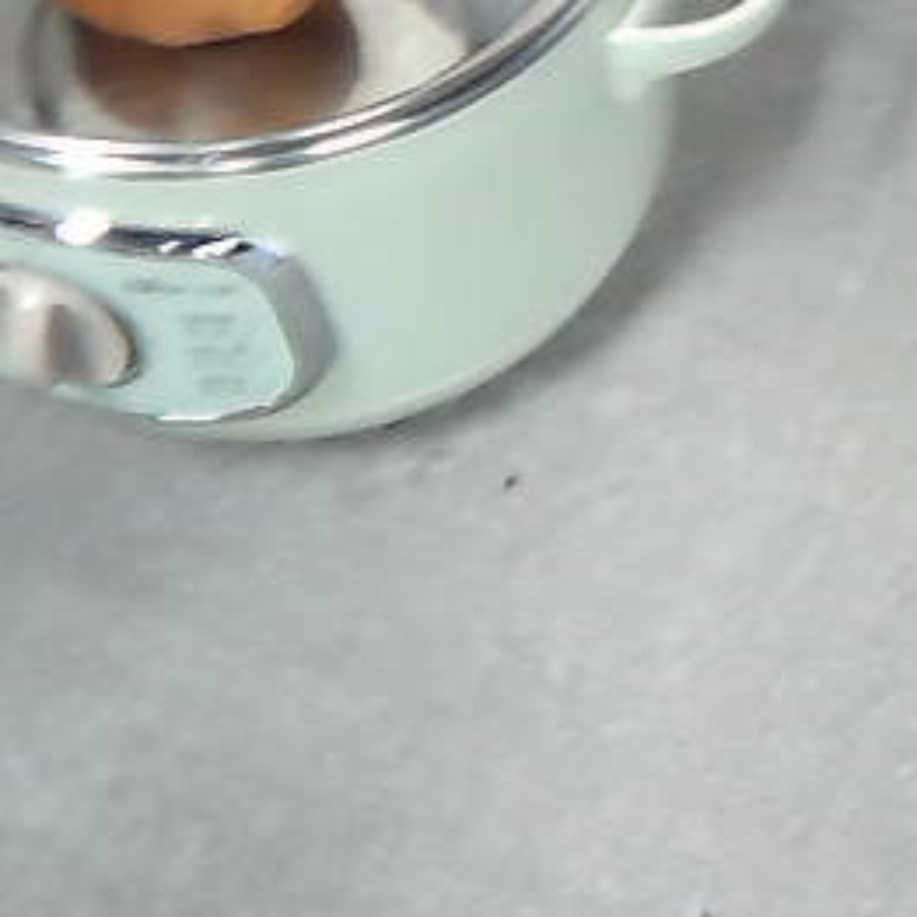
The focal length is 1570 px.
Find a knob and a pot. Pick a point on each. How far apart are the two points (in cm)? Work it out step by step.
Knob: pixel (57, 334), depth ≈ 38.3 cm
Pot: pixel (313, 229), depth ≈ 37.2 cm
Difference in the image plane ≈ 6.8 cm
Depth difference = 38.3 - 37.2 = 1.1 cm
Distance = sqrt(difference in the image plane^2 + depth difference^2) = sqrt(6.8^2 + 1.1^2) = 6.9 cm
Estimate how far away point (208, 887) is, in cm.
42.9
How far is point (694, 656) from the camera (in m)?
0.463
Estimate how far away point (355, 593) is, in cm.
46.4
